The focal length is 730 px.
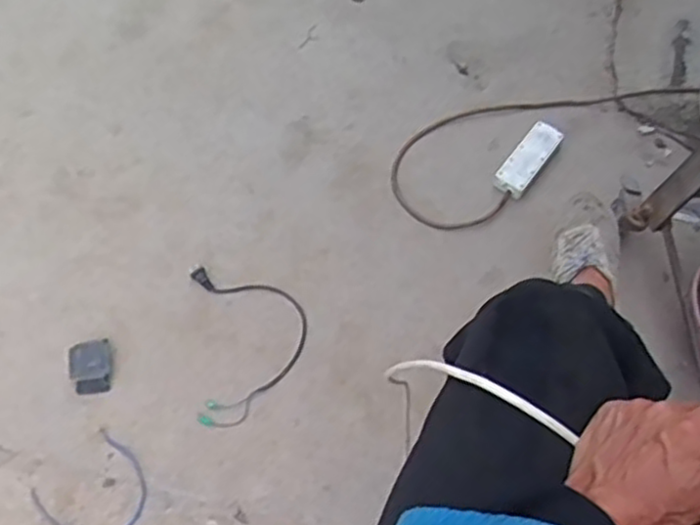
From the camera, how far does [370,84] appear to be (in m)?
1.507

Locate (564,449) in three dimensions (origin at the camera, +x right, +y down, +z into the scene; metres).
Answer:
(0.152, 0.132, 0.499)

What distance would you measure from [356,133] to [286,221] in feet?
0.840

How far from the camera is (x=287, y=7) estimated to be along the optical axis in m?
1.580

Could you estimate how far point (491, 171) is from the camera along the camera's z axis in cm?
136.1

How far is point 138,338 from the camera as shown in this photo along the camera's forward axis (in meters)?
1.234

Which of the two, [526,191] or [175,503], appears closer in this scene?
[175,503]

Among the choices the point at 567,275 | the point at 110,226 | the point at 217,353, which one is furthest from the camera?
the point at 110,226

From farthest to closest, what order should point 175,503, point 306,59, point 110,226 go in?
point 306,59
point 110,226
point 175,503

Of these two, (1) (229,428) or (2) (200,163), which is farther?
(2) (200,163)

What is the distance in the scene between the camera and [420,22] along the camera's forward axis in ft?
5.190

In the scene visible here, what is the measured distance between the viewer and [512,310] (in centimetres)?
53.6

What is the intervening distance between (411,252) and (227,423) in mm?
424

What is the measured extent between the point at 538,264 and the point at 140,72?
0.866 m

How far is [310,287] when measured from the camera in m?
1.257

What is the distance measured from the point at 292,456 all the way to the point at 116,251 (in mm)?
491

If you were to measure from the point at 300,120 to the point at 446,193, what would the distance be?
324 mm

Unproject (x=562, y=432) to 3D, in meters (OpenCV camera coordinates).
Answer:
(0.150, 0.120, 0.499)

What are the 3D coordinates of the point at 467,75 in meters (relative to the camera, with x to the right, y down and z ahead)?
(0.243, -0.382, 1.491)

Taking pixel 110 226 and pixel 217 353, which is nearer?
pixel 217 353

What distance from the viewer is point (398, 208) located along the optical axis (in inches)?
52.56

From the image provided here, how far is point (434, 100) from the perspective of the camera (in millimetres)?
1489

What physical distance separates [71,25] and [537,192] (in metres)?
1.003
